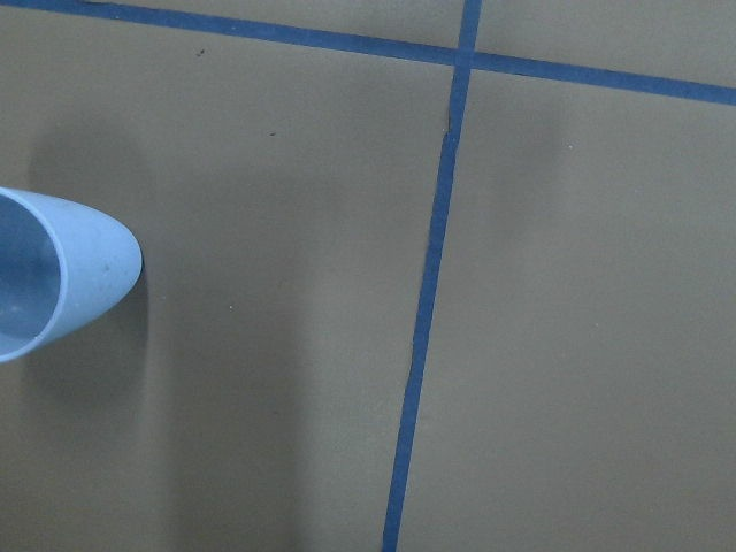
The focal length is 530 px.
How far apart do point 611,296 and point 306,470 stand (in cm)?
22.7

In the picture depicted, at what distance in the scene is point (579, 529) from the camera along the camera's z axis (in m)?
0.353

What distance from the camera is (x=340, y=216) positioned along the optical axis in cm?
33.3

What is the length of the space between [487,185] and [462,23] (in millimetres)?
98

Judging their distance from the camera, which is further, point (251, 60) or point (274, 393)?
point (274, 393)

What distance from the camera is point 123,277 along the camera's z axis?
0.301 m

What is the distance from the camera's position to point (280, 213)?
33.4 centimetres

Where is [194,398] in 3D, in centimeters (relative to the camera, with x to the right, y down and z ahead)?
(-11.4, 8.1, 34.7)

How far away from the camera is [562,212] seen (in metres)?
0.331

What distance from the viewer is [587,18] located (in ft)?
1.046

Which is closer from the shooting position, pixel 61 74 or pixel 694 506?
pixel 61 74

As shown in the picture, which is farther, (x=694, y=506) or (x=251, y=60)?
(x=694, y=506)

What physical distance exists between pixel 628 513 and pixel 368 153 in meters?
0.291

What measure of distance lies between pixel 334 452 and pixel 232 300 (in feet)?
0.392

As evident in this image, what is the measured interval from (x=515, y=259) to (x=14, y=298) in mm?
294

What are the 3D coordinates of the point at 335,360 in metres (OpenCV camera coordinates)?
(-0.022, 0.056, 0.343)

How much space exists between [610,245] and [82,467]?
0.373m

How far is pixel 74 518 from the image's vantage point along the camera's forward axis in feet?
1.172

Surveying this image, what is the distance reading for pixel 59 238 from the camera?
0.774 feet

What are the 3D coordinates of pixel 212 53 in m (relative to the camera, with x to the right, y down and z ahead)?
(-0.096, -0.134, 0.324)

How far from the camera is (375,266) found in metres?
0.337
